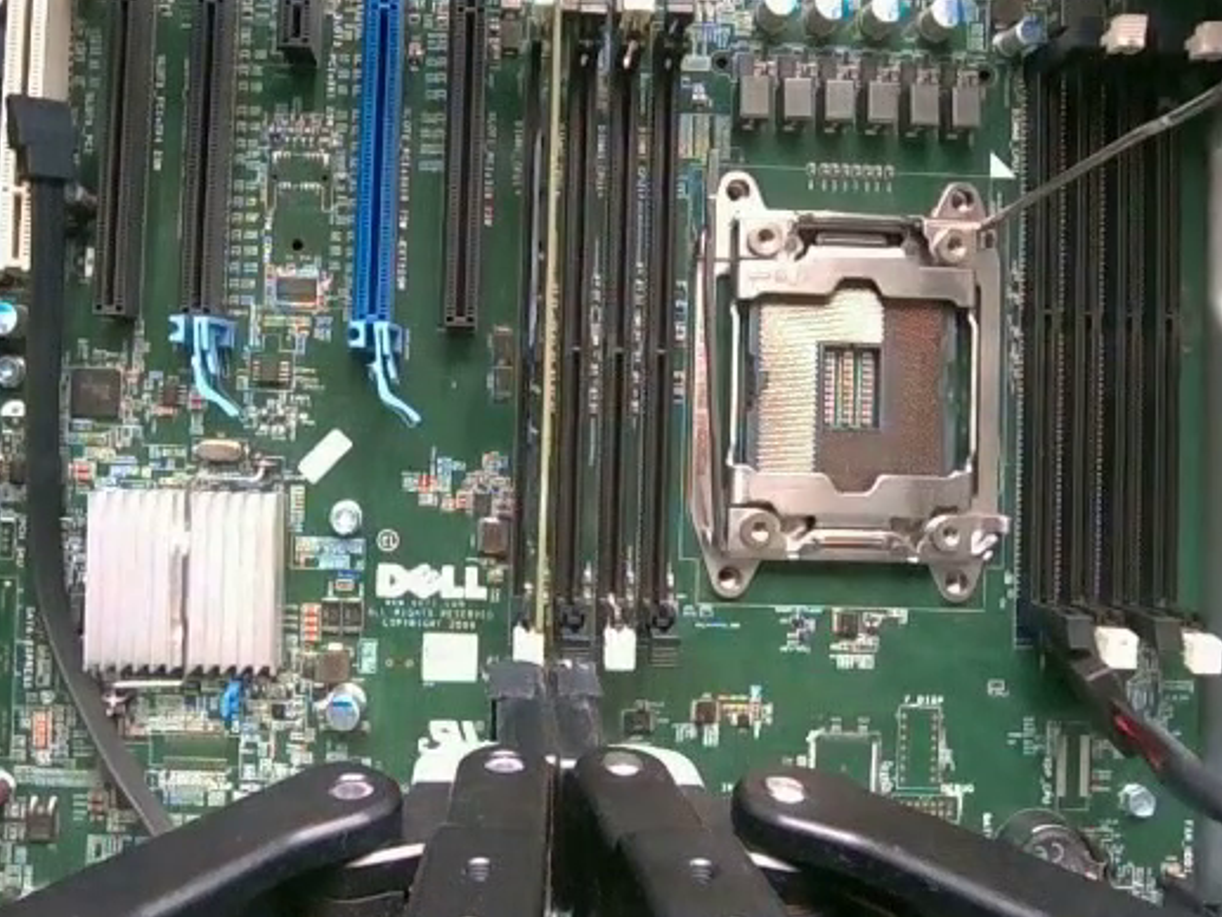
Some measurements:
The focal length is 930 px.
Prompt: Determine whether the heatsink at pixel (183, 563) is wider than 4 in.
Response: no

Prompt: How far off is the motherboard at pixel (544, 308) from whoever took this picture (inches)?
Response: 8.8 in

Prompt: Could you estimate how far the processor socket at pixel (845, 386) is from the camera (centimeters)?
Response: 22.6 cm

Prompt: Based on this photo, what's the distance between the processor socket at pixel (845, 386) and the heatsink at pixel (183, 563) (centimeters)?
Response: 16.3 cm

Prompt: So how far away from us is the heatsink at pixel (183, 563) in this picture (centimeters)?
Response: 21.5 cm

